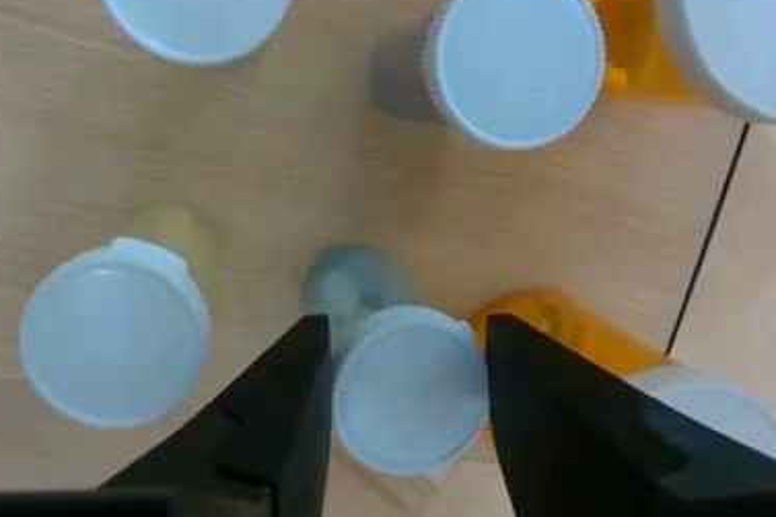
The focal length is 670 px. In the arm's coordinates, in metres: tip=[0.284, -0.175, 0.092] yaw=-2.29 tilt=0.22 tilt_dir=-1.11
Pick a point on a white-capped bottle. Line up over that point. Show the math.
White-capped bottle: at (408, 392)
Where the gripper would land: (422, 349)
Gap right in the picture ≈ -0.004 m
Gap up in the picture ≈ -0.005 m
Picture right, in the arm's axes = (cos(yaw), sin(yaw)) = (cos(-2.29), sin(-2.29)) = (-0.659, -0.752)
Picture up, in the arm's axes = (-sin(yaw), cos(yaw)) = (0.752, -0.659)
Move = gap right × picture right + gap up × picture up = -0.004 × (-0.659, -0.752) + (-0.005) × (0.752, -0.659) = (-0.001, 0.006) m
Target = tip + move = (0.284, -0.175) + (-0.001, 0.006) = (0.283, -0.169) m
Length of the move = √((-0.001)² + 0.006²) = 0.006 m
Already lined up (within 0.02 m)? 0.006 < 0.02, so yes
